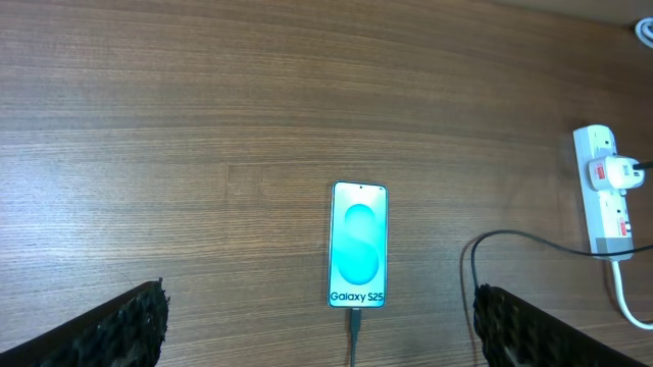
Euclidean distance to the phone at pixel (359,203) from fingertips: 12 inches
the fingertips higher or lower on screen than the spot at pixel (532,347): higher
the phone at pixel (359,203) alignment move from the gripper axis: right by 2 inches; down by 5 inches
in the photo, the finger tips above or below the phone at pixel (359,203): below
